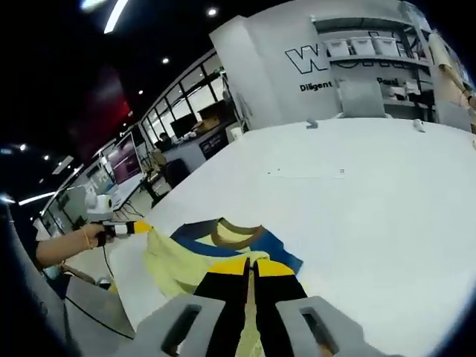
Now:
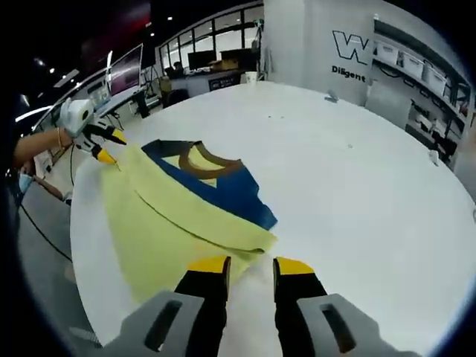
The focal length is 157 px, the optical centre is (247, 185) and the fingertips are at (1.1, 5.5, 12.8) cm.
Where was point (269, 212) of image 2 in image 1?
[295, 258]
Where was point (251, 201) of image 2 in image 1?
[281, 255]
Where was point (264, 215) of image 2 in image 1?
[292, 262]
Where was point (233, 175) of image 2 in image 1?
[261, 239]
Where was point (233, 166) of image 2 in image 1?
[258, 232]
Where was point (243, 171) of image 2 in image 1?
[267, 234]
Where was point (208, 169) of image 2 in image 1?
[239, 240]
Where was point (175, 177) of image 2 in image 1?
[215, 254]
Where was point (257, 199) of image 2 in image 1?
[285, 252]
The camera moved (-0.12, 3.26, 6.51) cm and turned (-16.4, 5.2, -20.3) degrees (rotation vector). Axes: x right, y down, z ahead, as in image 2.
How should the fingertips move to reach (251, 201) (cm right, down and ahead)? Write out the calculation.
Same point in image 1: (281, 255)
Lens distortion: too large to triangulate
Depth ≈ 20.1 cm
Right of the camera = (x − centre x) × depth / focal length = (251 − 247) × 20.1 / 157 = 0.5 cm
Down from the camera = (y − centre y) × depth / focal length = (201 − 185) × 20.1 / 157 = 2.0 cm
From the fingertips = (right, down, depth) − fingertips = (0.5, 2.0, 20.1) − (1.1, 5.5, 12.8) = (-0.6, -3.5, 7.3) cm
Would closing now pinch that exact spot? no
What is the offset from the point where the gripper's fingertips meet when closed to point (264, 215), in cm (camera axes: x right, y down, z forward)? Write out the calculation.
Same point in image 1: (292, 262)
Lens distortion: too large to triangulate
Depth ≈ 18.8 cm
Right of the camera = (x − centre x) × depth / focal length = (264 − 247) × 18.8 / 157 = 2.0 cm
Down from the camera = (y − centre y) × depth / focal length = (215 − 185) × 18.8 / 157 = 3.6 cm
From the fingertips = (right, down, depth) − fingertips = (2.0, 3.6, 18.8) − (1.1, 5.5, 12.8) = (0.9, -1.9, 6.0) cm
Would closing now pinch that exact spot? no
